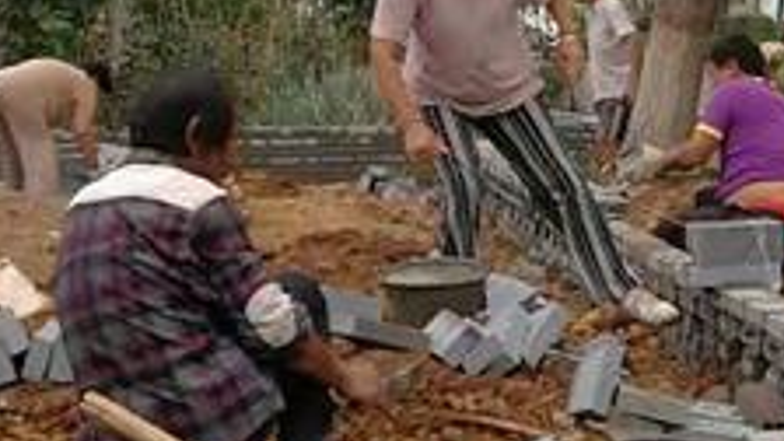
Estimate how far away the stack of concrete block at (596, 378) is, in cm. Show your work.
Endpoints: (609, 335), (584, 420)
Actual size ≈ 23.6 cm
Size in pixels = √((609 − 584)² + (420 − 335)²) = 89 px
Focal length ≈ 1820 px
Depth = focal length × actual size ÷ size in pixels = 1820 × 23.6 ÷ 89 = 482.6 cm
